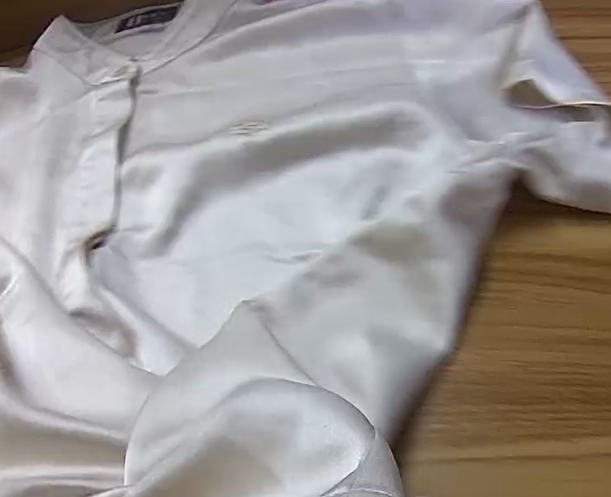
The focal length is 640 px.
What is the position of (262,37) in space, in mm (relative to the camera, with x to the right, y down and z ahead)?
(-32, -144, 429)

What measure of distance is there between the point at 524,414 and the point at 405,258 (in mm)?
91

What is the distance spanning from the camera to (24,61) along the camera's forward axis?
0.496m

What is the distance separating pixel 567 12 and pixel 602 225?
189mm

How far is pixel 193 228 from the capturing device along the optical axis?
13.97 inches

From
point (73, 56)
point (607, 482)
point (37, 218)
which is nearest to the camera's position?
point (607, 482)

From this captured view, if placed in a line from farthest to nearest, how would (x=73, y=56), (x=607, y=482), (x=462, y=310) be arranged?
1. (x=73, y=56)
2. (x=462, y=310)
3. (x=607, y=482)

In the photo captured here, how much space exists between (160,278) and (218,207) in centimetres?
5.1

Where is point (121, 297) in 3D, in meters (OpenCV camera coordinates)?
(-0.098, 0.023, 0.336)

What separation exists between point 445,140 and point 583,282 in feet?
0.363

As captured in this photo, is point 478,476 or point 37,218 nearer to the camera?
point 478,476

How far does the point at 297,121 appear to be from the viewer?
0.383 meters

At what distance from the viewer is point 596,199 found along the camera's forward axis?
310 mm

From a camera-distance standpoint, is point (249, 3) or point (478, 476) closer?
point (478, 476)

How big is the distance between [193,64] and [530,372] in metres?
0.298

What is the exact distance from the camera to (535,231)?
1.054 feet

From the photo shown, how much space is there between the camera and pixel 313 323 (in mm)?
293

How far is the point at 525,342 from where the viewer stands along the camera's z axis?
29.1 centimetres

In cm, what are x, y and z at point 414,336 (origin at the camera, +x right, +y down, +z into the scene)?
(4.8, 3.9, 28.5)

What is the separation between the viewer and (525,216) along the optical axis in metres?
0.327

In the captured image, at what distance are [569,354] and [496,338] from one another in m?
0.036

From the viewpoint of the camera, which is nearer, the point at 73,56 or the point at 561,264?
the point at 561,264

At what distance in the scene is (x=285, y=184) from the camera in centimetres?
35.9
